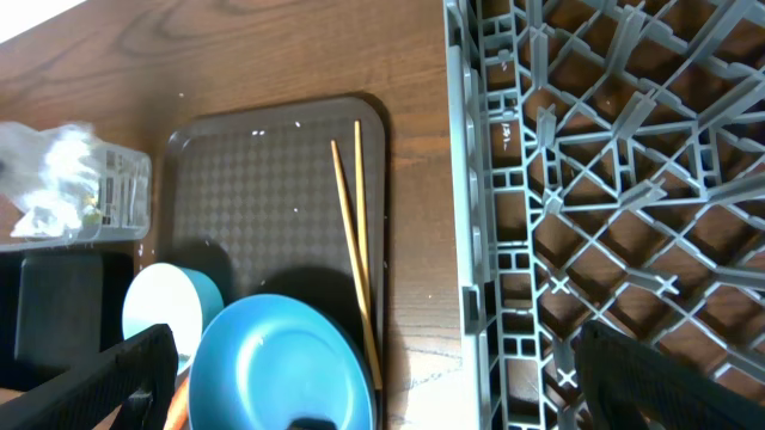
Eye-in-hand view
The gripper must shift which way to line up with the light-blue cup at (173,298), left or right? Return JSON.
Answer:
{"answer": "left"}
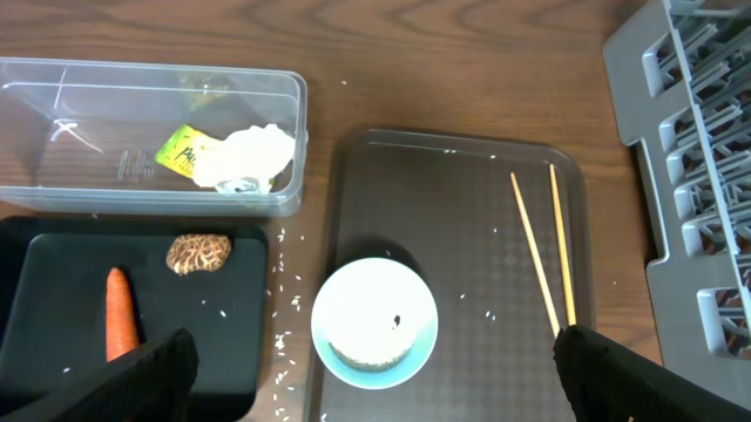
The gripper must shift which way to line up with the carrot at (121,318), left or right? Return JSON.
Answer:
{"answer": "left"}
